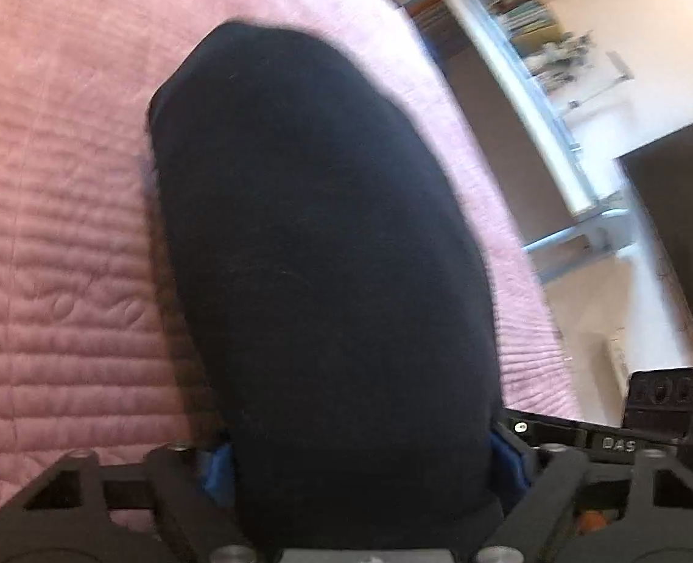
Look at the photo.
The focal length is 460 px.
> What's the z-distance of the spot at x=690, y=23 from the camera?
140.4 centimetres
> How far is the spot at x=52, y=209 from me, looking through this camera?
15.2 centimetres
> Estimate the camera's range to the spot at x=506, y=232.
78.1 centimetres
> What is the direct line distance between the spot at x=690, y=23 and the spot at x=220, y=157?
237.4 centimetres
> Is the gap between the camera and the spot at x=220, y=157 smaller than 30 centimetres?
Yep
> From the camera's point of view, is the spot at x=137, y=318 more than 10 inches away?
Nope
